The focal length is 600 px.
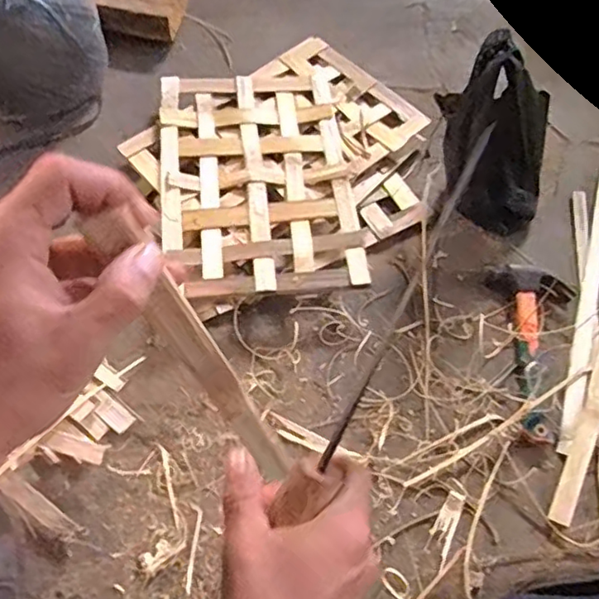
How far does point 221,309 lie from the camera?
27.26 inches

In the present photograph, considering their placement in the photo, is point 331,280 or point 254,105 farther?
point 254,105

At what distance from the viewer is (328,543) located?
289 millimetres

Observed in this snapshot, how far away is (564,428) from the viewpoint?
2.124ft

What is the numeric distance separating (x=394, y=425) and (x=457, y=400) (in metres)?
0.077

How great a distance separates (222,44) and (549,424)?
69.0 centimetres

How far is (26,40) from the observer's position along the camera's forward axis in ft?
2.342

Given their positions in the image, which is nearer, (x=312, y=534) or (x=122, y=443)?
(x=312, y=534)

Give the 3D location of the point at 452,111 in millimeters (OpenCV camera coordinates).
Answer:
(168, -207, 658)

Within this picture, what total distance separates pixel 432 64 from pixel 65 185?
793 millimetres

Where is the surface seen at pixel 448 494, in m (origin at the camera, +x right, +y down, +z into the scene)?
(0.152, 0.198, 0.609)

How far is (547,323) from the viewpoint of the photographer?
709 millimetres

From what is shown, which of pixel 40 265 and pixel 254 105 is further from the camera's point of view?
pixel 254 105

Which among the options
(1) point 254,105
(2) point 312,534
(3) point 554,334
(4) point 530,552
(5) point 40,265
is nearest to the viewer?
(5) point 40,265

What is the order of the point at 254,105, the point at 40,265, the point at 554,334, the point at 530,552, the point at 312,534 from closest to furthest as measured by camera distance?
1. the point at 40,265
2. the point at 312,534
3. the point at 530,552
4. the point at 554,334
5. the point at 254,105

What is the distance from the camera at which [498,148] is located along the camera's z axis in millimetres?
671

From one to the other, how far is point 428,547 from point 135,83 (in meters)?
0.687

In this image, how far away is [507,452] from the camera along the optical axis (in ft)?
2.065

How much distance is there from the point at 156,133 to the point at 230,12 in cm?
29.1

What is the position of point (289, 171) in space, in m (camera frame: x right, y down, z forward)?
(-0.012, -0.161, 0.756)

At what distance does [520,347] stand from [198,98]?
52.0 centimetres

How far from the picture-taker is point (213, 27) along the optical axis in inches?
35.84

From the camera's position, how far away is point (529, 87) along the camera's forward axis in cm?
62.8
